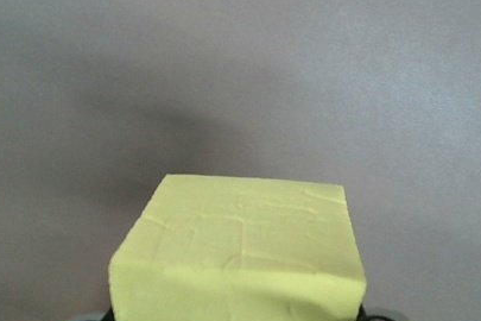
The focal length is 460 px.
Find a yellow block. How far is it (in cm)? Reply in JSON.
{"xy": [238, 282], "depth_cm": 10.8}
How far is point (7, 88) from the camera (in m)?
0.301
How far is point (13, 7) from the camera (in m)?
0.295
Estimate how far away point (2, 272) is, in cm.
31.4
